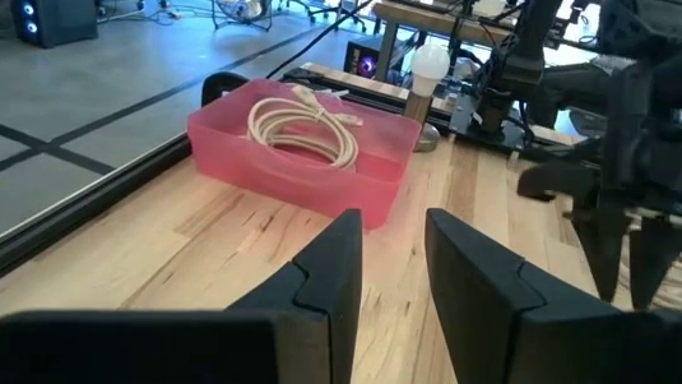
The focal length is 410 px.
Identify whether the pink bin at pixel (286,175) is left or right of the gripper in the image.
left
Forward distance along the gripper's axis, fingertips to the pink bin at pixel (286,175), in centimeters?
32.9 centimeters
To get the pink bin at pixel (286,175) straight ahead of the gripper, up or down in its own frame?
down
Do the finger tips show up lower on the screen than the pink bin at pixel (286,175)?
yes
